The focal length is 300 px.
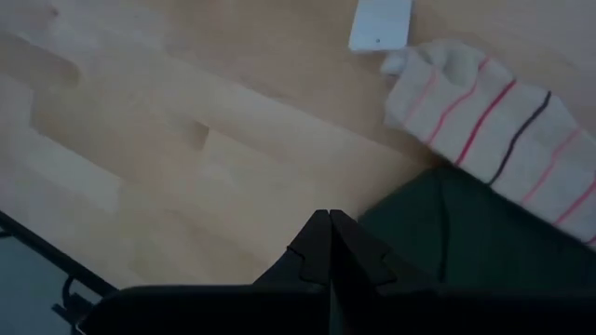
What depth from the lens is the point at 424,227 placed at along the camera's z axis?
18.2 cm

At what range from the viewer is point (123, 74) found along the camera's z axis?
0.28 meters

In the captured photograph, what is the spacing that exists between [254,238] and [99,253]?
0.627 ft

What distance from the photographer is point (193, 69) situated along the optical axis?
0.853ft

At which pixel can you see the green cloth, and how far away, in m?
[466, 234], 0.175 m

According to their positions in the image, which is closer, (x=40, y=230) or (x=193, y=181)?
(x=193, y=181)

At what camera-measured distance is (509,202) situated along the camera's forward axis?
175 millimetres

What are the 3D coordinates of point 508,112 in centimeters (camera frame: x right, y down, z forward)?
(12.5, -3.4, 17.8)

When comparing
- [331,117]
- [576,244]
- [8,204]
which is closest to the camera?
[576,244]

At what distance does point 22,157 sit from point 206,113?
251mm

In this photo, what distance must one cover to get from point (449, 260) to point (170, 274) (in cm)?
25.2

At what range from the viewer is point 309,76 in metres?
0.23

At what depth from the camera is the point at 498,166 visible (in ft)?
0.57

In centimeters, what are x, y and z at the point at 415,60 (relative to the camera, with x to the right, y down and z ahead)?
(7.1, -6.6, 18.1)

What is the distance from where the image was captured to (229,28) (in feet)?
0.80

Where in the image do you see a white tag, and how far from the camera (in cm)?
(381,23), 19.2 cm

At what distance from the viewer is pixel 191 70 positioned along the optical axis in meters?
0.26

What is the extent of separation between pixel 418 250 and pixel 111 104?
300 millimetres

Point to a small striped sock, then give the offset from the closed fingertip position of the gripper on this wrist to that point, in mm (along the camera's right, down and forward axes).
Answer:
(484, 115), offset (101, -51, 70)

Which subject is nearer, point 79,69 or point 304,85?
point 304,85
